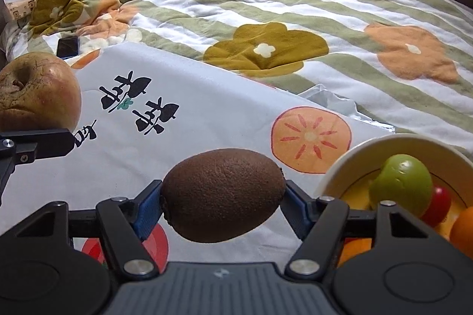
Q1. If the camera fired its flash, would the green apple catch less of that light than the kiwi?
A1. yes

Q2. If the camera were focused on the kiwi, would switching to the green apple mean focusing nearer?
A2. no

Q3. Is the strip of image to the left of the green apple narrower than the strip to its right?
A3. no

Q4. Along the image's horizontal, which way should someone push the green apple to move it toward the kiwi, right or left?
A4. left

